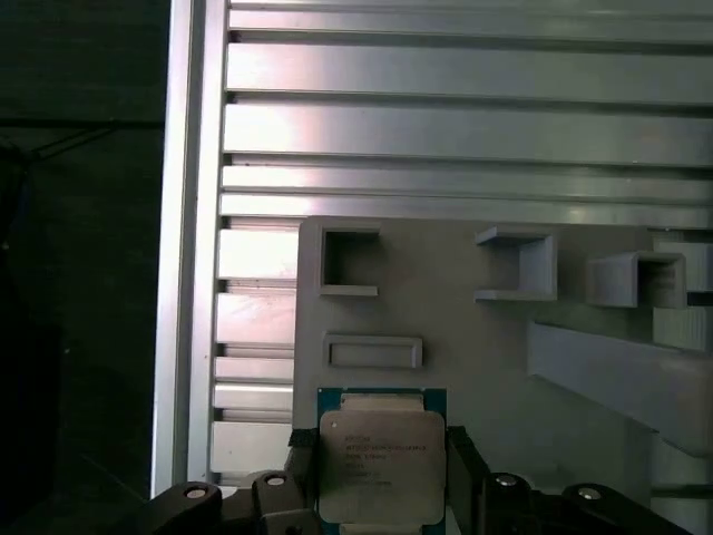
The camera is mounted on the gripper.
Camera distance of the cpu @ <381, 445> (mm)?
Answer: 149 millimetres
Camera distance of point <704, 365> (mm)?
Answer: 129 millimetres
Camera distance of point <129, 324> (mm)?
Answer: 1122 millimetres
Camera distance of point <51, 52> (mm)?
Answer: 1159 millimetres
